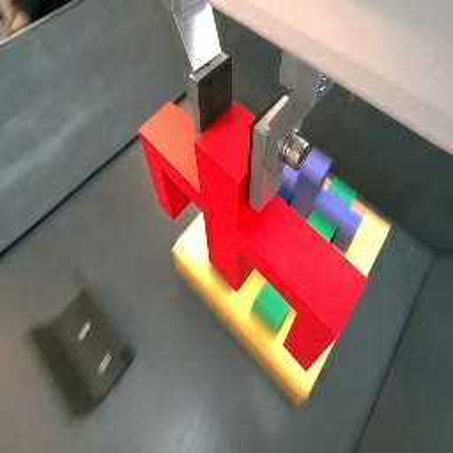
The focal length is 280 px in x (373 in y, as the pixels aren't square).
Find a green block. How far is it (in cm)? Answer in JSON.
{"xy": [269, 305], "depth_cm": 33.4}
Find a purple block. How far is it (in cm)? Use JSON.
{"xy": [314, 172], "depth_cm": 36.0}
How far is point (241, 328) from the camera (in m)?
0.37
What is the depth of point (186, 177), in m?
0.18
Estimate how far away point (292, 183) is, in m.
0.40
